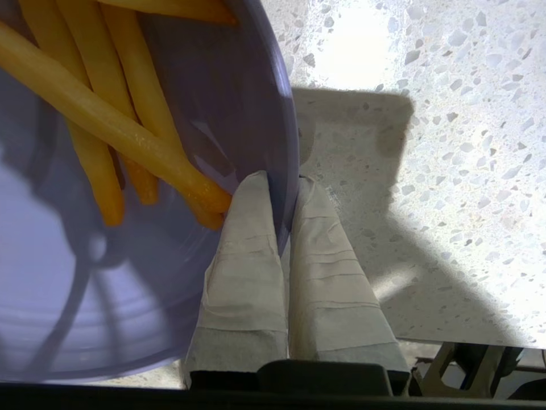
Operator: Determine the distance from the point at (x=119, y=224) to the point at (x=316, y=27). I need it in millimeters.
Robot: Roughly 106 millimeters in a straight line.
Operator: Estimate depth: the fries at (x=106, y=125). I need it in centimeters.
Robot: Roughly 11.7 centimeters from the viewpoint.
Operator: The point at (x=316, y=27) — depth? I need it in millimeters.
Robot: About 114 millimeters.
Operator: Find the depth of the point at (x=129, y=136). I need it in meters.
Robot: Maybe 0.119 meters.
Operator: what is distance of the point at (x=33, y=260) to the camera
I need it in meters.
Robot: 0.158 meters or so.
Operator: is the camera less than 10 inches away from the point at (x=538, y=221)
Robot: yes
